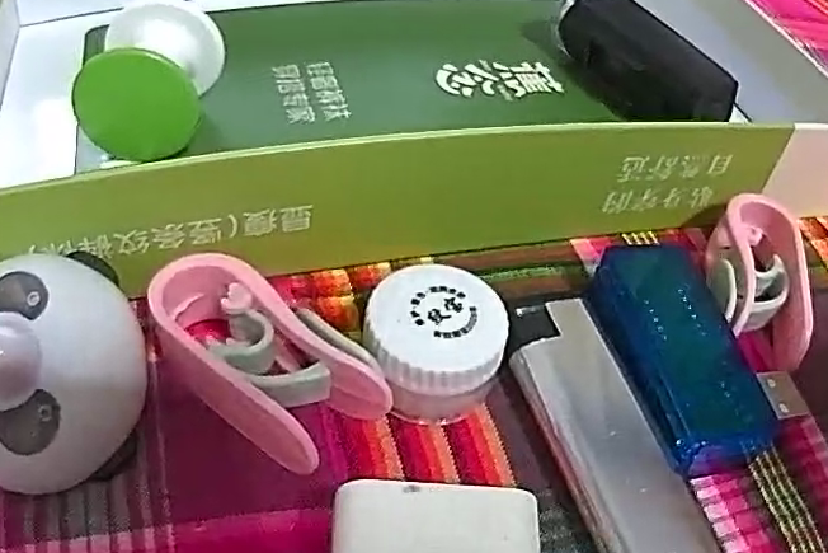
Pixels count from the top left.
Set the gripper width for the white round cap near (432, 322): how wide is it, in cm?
It's about 2.7 cm across.

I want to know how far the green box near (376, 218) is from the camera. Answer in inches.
About 6.4 in from the camera.

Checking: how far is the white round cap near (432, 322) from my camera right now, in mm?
Approximately 143 mm.

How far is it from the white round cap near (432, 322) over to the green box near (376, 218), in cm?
It's about 3.2 cm.

